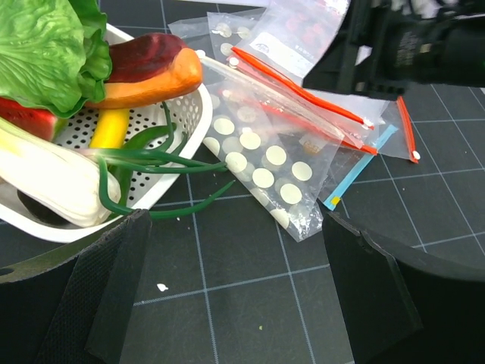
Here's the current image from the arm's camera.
### Does the white basket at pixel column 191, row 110 appear on the left or right relative to the tool tip?
Left.

### How much does the wrist need to advance for the fingertips to be even with the white basket? A rough figure will do. Don't use digits.
Twenty-three centimetres.

